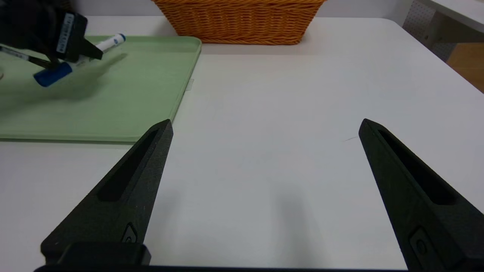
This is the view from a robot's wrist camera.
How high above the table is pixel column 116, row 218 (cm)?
12.2cm.
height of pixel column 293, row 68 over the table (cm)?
0.0cm.
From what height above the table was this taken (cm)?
18.4cm.
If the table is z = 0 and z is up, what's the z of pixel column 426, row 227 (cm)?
11.5cm.
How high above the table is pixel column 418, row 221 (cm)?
11.3cm.
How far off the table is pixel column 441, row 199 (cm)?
11.6cm.
